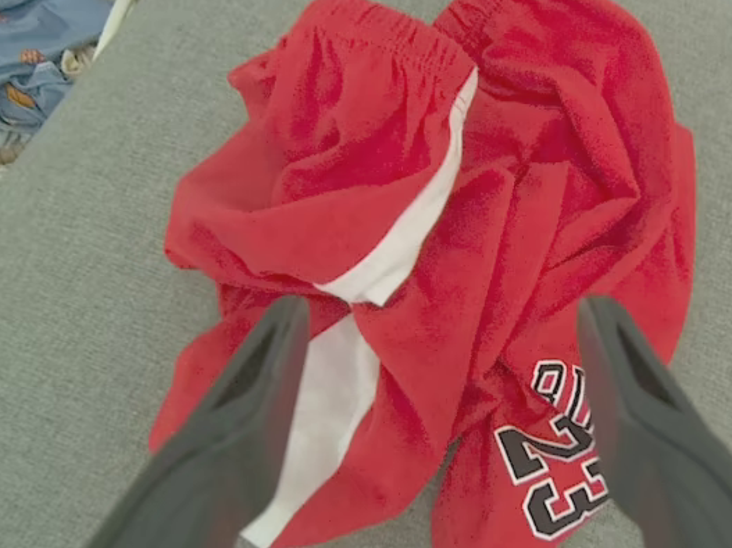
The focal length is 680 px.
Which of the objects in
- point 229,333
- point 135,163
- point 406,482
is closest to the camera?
point 406,482

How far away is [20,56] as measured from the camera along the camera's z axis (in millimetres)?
536

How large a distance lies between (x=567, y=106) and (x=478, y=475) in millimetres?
130

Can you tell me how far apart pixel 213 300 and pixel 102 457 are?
63 millimetres

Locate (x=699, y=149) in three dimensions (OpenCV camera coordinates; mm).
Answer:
(142, -54, 276)

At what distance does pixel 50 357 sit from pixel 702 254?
0.246m

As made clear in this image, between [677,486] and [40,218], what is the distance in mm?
260

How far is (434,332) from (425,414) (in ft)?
0.076

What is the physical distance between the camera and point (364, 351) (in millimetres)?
208

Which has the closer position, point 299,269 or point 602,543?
point 299,269

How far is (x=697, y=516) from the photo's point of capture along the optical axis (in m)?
0.066

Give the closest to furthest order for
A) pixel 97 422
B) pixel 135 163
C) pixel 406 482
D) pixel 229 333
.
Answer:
1. pixel 406 482
2. pixel 229 333
3. pixel 97 422
4. pixel 135 163

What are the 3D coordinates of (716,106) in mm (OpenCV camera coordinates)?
(157, -76, 289)

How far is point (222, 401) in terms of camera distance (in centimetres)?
8.7

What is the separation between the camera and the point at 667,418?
0.075 meters

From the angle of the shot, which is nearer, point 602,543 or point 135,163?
point 602,543

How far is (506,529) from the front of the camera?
195 millimetres

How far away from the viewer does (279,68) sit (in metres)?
0.203

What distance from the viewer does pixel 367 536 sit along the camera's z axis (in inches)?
8.74

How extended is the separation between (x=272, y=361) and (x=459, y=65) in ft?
0.438

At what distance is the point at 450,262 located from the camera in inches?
7.97

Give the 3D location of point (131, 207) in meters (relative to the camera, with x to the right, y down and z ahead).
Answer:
(-0.090, -0.026, 0.268)
